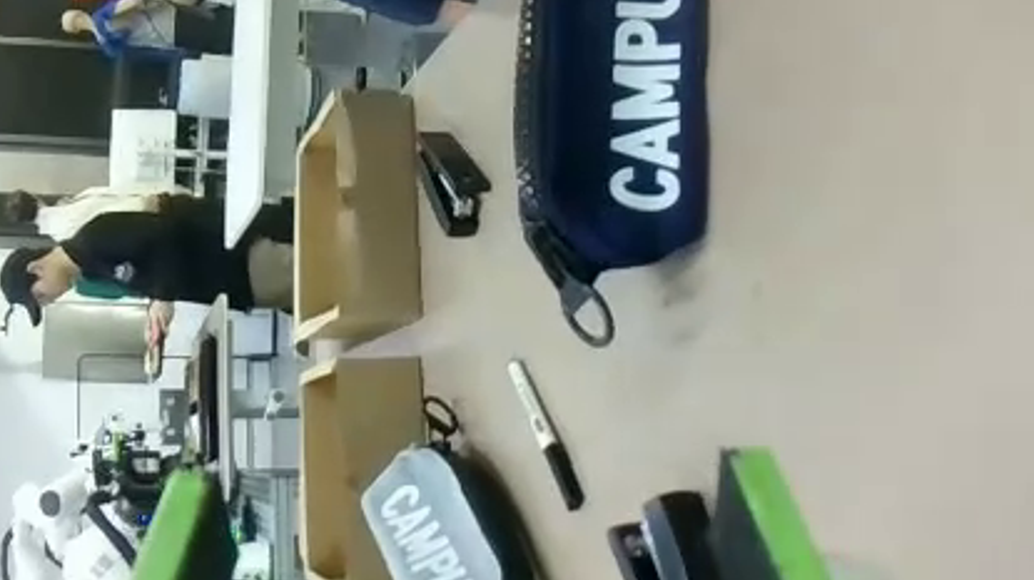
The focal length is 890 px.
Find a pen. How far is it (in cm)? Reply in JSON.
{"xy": [539, 419], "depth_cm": 62.2}
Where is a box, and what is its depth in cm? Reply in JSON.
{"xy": [357, 237], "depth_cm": 87.2}
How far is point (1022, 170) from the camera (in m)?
0.271
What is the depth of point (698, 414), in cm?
45.4
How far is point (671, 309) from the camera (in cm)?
48.5
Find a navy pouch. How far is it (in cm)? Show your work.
Position in the image: (611, 51)
Endpoints: (514, 115), (706, 115)
Apparent span = 706 - 514 = 192 px
Real span ~ 10.2 cm
Distance from the camera = focal length * real span / apparent span = 890 * 10.2 / 192 = 47.3 cm
